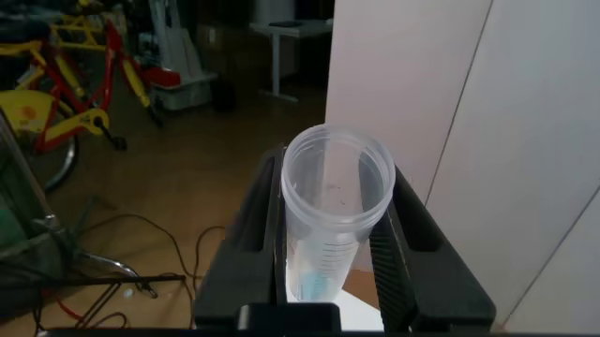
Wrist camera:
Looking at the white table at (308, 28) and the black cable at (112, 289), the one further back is the white table.
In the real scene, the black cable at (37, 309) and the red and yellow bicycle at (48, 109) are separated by 109 centimeters, point to point.
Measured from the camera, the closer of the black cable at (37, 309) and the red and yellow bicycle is the black cable.
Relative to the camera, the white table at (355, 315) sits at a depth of 44 centimeters.
